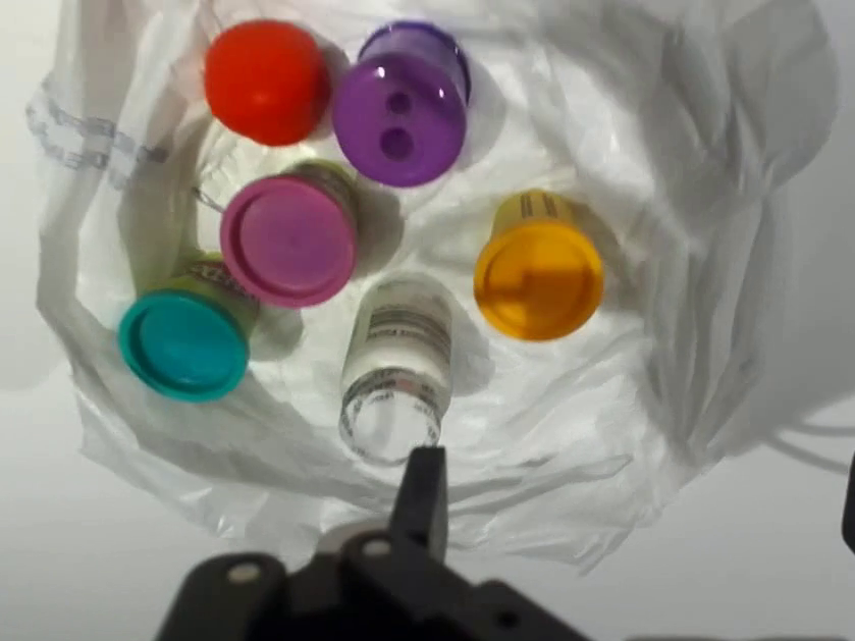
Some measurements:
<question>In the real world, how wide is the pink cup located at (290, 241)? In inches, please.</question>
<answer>2.0 inches</answer>
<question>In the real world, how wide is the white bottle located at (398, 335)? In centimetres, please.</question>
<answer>4.2 centimetres</answer>
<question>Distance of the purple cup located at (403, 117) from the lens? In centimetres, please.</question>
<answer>25.1 centimetres</answer>
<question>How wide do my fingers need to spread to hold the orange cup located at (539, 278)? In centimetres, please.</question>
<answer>5.1 centimetres</answer>
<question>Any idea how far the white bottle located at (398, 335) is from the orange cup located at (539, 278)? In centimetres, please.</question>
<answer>6.1 centimetres</answer>
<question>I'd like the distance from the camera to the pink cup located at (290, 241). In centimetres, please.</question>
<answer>28.3 centimetres</answer>
